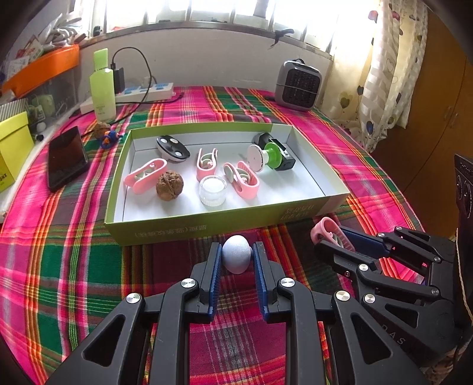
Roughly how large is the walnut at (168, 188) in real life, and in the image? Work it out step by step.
Actual span: about 2.9 cm
Edge pixels: (163, 200), (176, 172)
Span in the image = sqrt((176 - 163)^2 + (200 - 172)^2) = 31 px
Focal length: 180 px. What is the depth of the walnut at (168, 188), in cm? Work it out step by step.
Depth = focal length * actual span / span in the image = 180 * 2.9 / 31 = 16.8 cm
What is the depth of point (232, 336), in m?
0.11
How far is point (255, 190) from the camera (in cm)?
18.6
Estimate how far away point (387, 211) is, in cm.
22.7
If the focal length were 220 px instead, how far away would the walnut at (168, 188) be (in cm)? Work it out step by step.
Depth = focal length * actual span / span in the image = 220 * 2.9 / 31 = 20.6 cm
